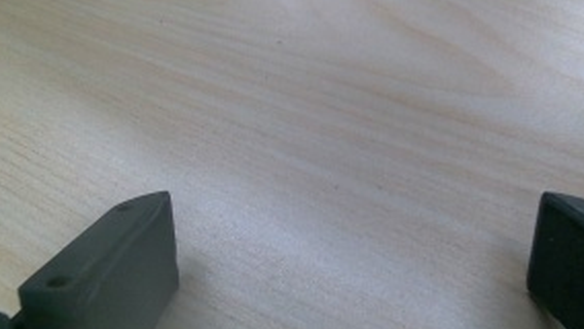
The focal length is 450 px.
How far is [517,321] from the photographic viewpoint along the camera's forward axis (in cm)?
9.4

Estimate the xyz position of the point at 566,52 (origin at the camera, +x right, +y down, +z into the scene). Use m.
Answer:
(0.085, -0.035, 0.136)

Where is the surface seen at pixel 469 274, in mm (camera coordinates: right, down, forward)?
(41, 26, 100)

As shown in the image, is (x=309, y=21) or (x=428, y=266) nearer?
(x=428, y=266)

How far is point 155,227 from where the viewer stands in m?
0.081

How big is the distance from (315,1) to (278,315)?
0.340ft

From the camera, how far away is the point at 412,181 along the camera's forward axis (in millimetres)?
114

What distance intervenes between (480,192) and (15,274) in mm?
115

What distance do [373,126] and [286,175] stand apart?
28 millimetres

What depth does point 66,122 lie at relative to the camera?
0.421ft

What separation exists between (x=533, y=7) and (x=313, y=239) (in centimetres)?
11.1

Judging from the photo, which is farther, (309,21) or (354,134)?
(309,21)

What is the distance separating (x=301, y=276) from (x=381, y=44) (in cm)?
7.8

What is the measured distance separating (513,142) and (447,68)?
1.20 inches

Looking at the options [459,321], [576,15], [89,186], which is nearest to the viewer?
[459,321]

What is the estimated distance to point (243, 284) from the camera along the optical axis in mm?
102

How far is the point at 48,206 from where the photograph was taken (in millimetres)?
115

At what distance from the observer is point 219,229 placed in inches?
4.30

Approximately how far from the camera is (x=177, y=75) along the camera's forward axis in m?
0.136

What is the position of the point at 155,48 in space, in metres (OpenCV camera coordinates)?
(-0.042, -0.036, 0.143)

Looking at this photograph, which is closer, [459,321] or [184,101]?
[459,321]

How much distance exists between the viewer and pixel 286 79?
0.440ft

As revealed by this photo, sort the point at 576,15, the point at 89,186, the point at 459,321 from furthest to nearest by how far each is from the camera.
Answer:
the point at 576,15 > the point at 89,186 > the point at 459,321
